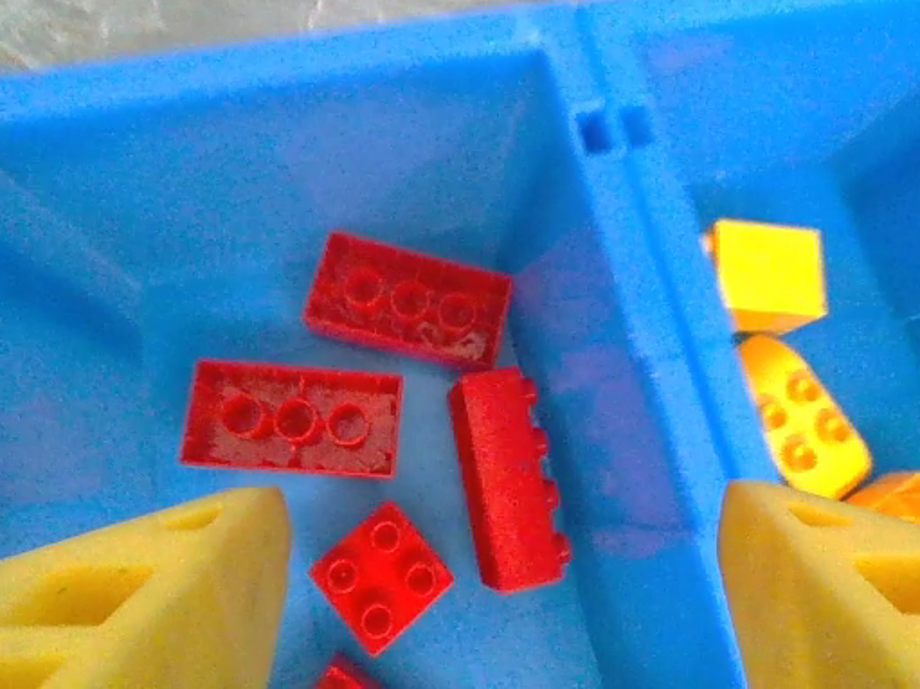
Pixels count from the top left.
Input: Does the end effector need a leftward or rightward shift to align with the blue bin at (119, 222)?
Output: Left
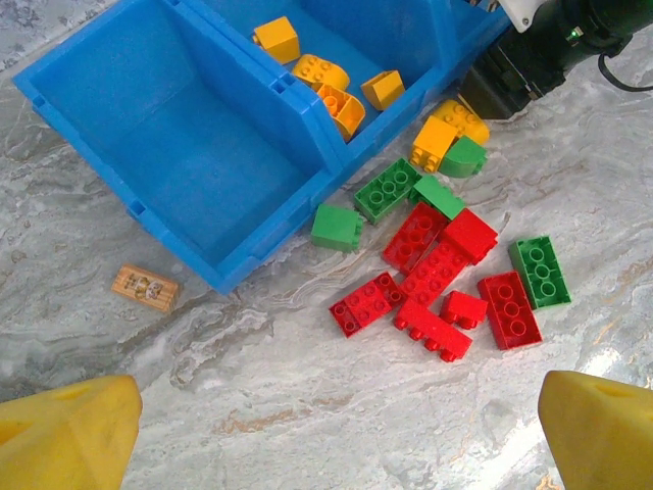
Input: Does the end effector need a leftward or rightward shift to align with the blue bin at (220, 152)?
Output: Left
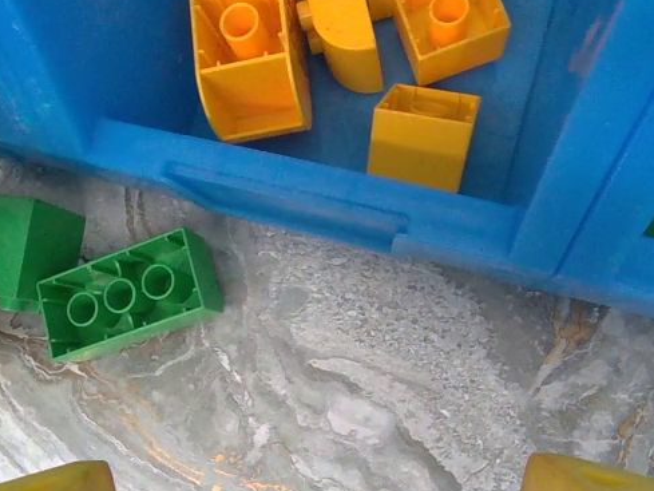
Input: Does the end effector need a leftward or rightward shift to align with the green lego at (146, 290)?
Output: Left
